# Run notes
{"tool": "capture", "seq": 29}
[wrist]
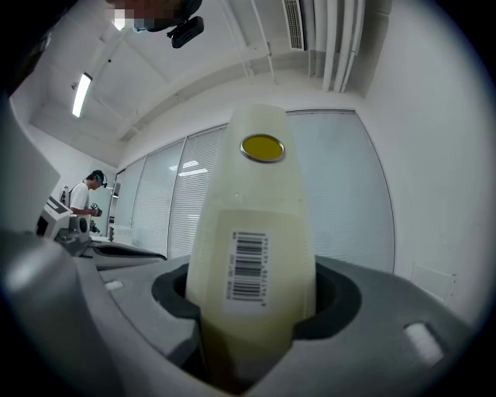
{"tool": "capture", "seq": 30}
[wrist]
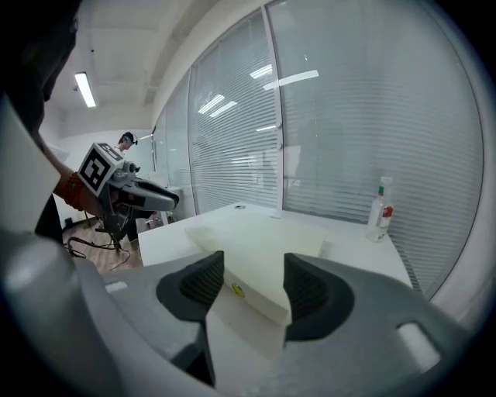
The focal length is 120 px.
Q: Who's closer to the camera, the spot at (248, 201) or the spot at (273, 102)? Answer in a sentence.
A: The spot at (273, 102) is closer.
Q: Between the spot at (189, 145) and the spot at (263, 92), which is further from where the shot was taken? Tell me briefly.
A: the spot at (189, 145)
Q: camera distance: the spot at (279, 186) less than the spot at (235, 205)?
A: yes
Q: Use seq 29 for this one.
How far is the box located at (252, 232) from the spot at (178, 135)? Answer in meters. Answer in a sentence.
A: They're about 2.10 m apart.
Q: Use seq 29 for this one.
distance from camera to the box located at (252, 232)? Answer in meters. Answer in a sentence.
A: I'd say 0.07 m.
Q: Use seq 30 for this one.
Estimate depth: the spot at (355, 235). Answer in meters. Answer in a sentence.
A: It's 0.32 m away.
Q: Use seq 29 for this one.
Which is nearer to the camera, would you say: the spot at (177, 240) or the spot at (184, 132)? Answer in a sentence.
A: I'd say the spot at (177, 240).
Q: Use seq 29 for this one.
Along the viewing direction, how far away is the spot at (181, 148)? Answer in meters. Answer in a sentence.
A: It's roughly 1.44 m from the lens.
